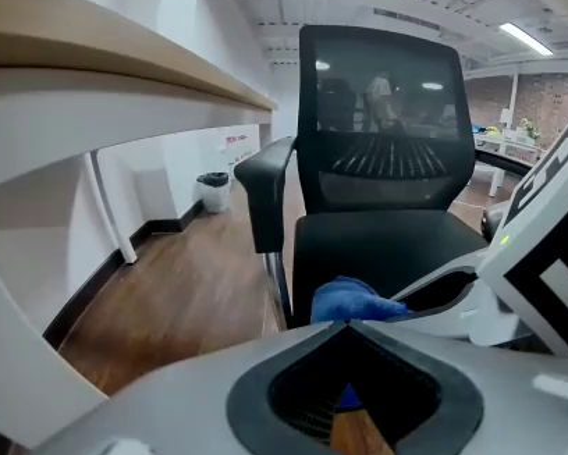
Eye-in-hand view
> Depth of the chair at (375, 240) from the viewer?
Roughly 17.3 inches.
> Of pixel (206, 252) and pixel (326, 84), which lies nearer to the camera?
Pixel (326, 84).
> Which is closest to the camera between pixel (277, 91) and pixel (345, 132)?
Pixel (345, 132).
> How far is pixel (288, 50) from the chair at (375, 240)?
Roughly 222.1 inches.
> Need depth of pixel (288, 50) from the camera.
Roughly 164.2 inches.
> Looking at this photo, what's the depth of pixel (397, 34)?
Roughly 16.2 inches.
